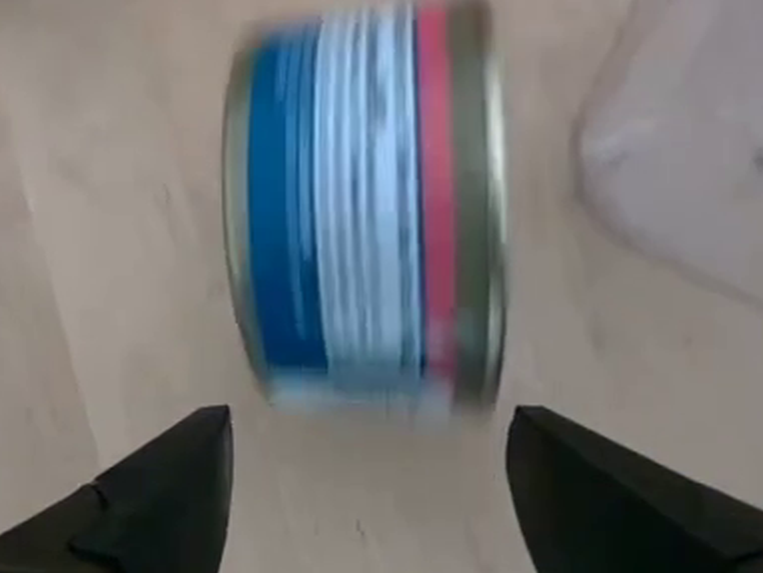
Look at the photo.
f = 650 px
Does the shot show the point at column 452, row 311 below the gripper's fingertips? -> nope
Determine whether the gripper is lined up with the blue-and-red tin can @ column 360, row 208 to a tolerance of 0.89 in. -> nope
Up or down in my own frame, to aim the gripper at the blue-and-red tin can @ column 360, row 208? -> up
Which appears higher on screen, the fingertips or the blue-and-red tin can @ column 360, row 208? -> the blue-and-red tin can @ column 360, row 208
